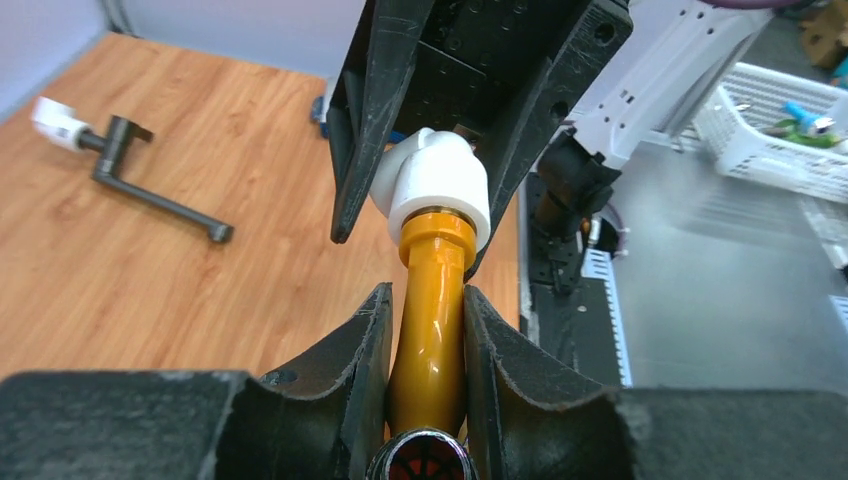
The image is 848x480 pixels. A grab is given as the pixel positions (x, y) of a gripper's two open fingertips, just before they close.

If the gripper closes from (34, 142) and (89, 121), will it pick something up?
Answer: No

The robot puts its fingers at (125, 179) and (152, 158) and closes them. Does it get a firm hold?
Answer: No

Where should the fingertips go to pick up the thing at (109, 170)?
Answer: [[103, 199], [133, 179]]

